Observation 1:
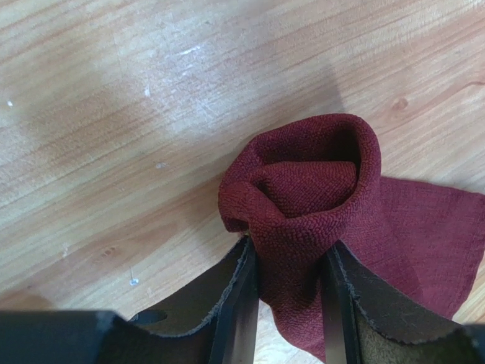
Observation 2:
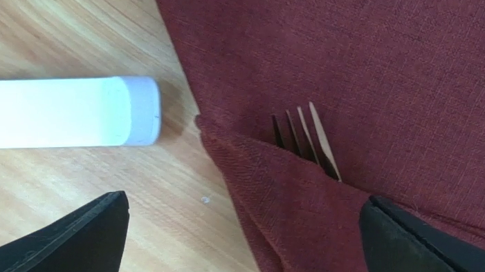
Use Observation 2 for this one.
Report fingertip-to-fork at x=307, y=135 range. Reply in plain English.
6.7 cm away.
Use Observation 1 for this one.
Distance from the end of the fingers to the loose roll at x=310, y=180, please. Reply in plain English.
The loose roll at x=310, y=180 is 2.5 cm away.
